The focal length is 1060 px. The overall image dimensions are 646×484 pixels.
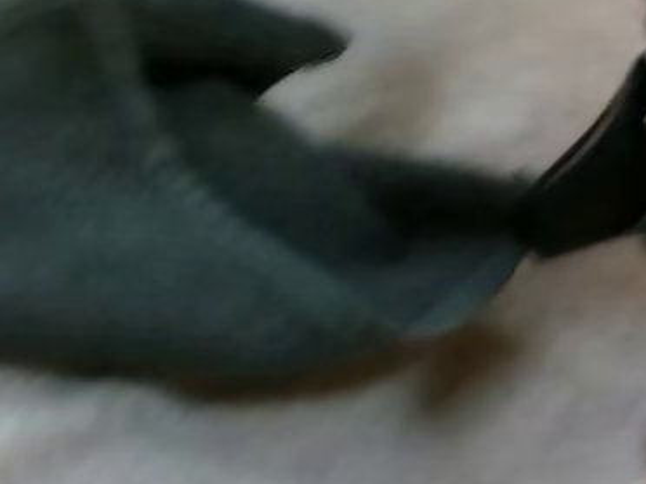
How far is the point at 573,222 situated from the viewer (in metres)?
0.373

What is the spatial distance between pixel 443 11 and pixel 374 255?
207 millimetres

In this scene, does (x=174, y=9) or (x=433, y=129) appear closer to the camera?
(x=174, y=9)

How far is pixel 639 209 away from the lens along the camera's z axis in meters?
0.362

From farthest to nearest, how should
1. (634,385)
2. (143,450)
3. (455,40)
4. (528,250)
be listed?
(455,40)
(634,385)
(528,250)
(143,450)

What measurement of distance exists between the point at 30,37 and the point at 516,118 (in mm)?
256

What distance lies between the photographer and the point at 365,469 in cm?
37.5

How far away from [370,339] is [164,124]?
0.113 metres

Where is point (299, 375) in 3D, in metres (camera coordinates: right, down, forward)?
(-0.009, 0.049, 0.386)

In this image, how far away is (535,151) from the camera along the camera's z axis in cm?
53.0

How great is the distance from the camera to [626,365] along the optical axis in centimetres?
47.0

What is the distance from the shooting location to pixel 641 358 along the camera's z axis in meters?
0.477

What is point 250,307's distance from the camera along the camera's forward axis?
352 mm

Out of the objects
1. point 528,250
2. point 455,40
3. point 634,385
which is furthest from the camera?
point 455,40

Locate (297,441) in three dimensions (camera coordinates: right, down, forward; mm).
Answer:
(-9, 70, 369)

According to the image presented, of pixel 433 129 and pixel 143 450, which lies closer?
pixel 143 450

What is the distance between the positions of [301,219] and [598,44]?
29.2 cm

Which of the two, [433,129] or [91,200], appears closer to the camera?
[91,200]

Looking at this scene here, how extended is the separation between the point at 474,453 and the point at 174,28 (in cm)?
19.6

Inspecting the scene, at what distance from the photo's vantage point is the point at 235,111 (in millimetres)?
412

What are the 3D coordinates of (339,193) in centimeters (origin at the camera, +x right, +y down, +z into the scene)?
(0.6, -1.8, 40.5)

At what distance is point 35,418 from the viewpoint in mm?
330

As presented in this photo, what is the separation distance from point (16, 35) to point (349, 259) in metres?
0.143
